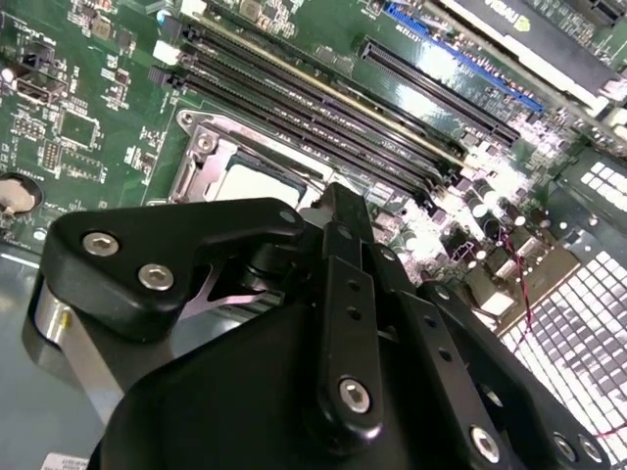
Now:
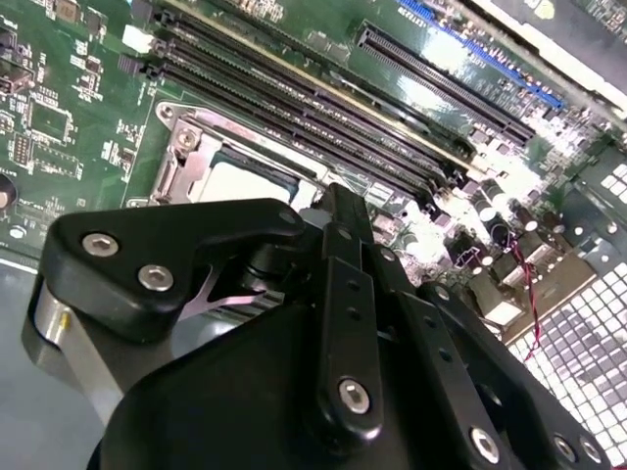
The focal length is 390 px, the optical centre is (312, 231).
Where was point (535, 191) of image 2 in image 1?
[522, 189]
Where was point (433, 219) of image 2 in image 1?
[430, 215]
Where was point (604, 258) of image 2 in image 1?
[587, 248]
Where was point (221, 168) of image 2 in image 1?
[236, 170]
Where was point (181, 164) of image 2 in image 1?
[199, 167]
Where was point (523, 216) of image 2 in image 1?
[512, 213]
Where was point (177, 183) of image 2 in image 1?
[195, 185]
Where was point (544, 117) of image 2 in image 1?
[527, 121]
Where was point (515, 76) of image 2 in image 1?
[500, 84]
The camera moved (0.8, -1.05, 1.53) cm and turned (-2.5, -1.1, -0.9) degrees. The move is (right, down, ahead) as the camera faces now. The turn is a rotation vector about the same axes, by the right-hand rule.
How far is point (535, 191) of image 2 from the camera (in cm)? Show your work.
Same point in image 1: (522, 189)
Lens distortion: small
With the camera's turn undone = (522, 189) rotated by (2.5, 1.1, 0.9) degrees = (534, 175)
Parallax in y = 175 - 191 = -16 px
Pixels from centre = 175 - 231 = -56 px
Depth = (focal length × move down - pixels from centre × move ahead) / parallax = (390 × (-1.05) - (-56) × 1.53) / (-16) = (-409.5 - (-85.68)) / (-16) = -323.82 / (-16) = 20.2 cm
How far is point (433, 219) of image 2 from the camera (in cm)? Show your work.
Same point in image 1: (430, 215)
Lens distortion: small
With the camera's turn undone = (430, 215) rotated by (2.5, 1.1, 0.9) degrees = (439, 200)
Parallax in y = 200 - 219 = -19 px
Pixels from centre = 200 - 231 = -31 px
Depth = (focal length × move down - pixels from centre × move ahead) / parallax = (390 × (-1.05) - (-31) × 1.53) / (-19) = (-409.5 - (-47.43)) / (-19) = -362.07 / (-19) = 19.1 cm
